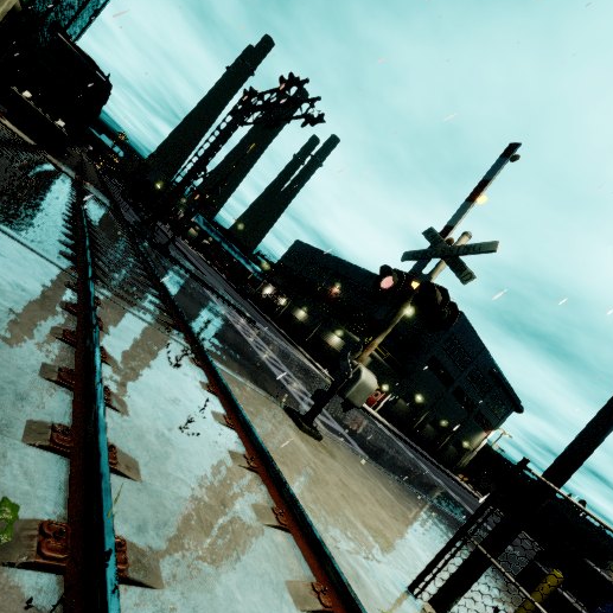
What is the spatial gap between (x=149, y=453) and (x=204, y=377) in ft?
9.30

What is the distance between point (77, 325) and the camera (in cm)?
379

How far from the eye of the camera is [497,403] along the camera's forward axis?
55.7 m

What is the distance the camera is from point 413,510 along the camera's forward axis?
879 cm

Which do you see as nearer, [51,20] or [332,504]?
[332,504]

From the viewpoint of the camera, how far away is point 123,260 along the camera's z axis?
9.70 metres

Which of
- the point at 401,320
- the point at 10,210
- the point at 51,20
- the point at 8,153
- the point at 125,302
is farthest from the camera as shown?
the point at 401,320

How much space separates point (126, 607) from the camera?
1600 millimetres

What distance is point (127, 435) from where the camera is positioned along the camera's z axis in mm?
2796

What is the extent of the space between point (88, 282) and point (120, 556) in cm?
392

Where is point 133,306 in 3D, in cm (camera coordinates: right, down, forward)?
(-299, 2, 638)

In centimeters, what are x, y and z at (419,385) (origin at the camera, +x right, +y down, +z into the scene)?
(1323, 962, 4520)

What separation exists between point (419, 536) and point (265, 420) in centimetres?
385

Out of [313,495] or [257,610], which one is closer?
[257,610]

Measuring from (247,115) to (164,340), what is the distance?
64.2 feet

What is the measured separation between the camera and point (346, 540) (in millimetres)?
4233

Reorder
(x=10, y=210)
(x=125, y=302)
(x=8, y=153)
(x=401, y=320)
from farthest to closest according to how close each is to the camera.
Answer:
(x=401, y=320) → (x=8, y=153) → (x=10, y=210) → (x=125, y=302)

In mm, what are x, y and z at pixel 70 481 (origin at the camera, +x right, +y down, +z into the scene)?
(-1289, 964, 1930)

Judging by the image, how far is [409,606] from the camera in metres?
3.93

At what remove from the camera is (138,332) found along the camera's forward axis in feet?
16.9

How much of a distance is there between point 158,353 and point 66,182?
45.7 feet

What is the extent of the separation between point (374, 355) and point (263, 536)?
123 ft

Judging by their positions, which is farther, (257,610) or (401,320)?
(401,320)
